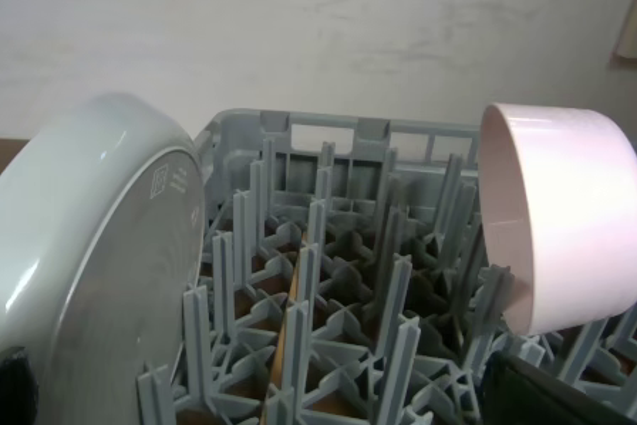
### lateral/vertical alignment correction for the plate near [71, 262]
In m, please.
0.041 left, then 0.016 up

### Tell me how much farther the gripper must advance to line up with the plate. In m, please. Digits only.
0.017

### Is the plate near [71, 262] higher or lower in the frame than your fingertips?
higher

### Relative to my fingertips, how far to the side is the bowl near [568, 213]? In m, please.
0.130 right

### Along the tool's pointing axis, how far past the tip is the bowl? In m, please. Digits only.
0.099

